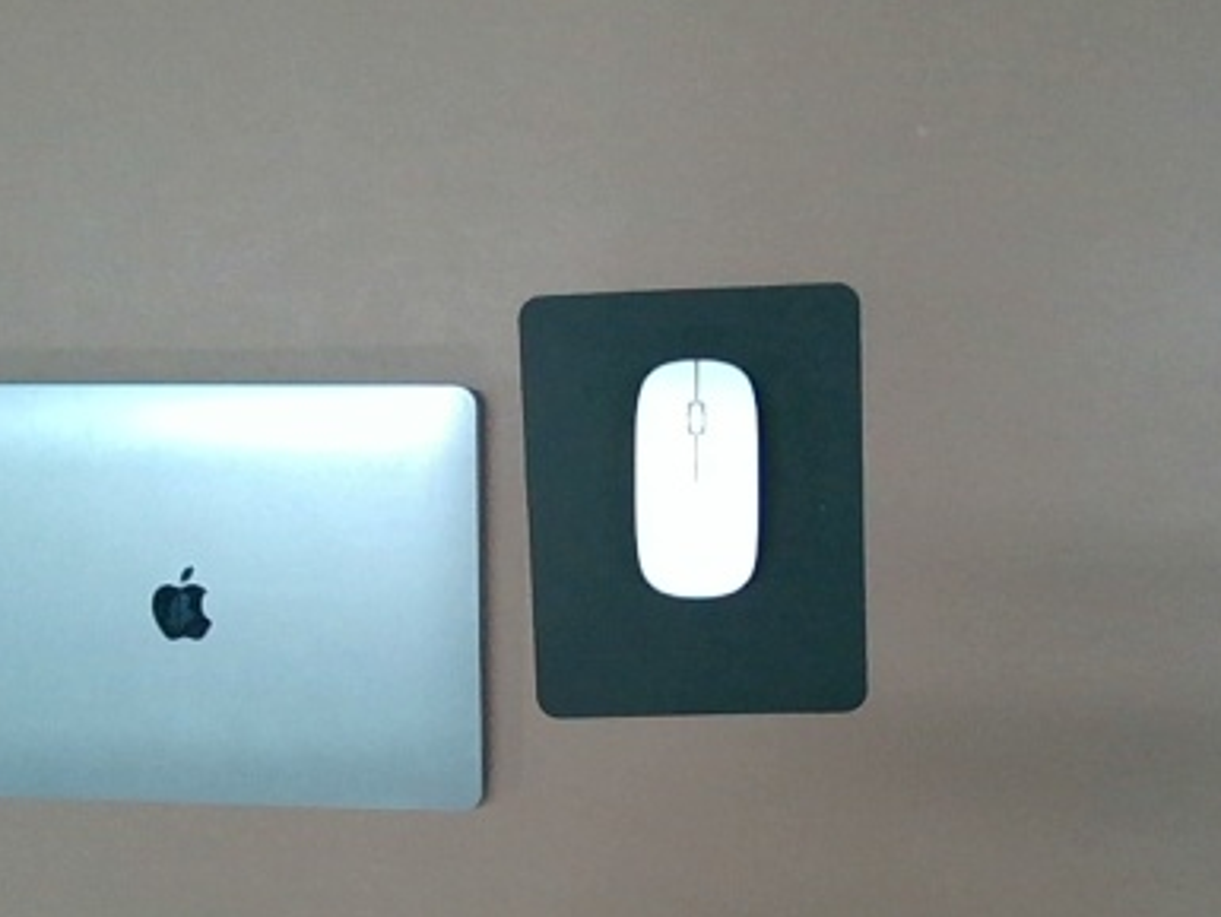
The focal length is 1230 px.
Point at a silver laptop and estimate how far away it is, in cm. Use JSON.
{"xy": [179, 591], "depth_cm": 61.4}
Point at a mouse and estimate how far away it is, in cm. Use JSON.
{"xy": [699, 414], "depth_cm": 58.1}
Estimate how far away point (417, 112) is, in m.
0.589
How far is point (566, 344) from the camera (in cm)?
59.8
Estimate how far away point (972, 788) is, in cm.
61.5
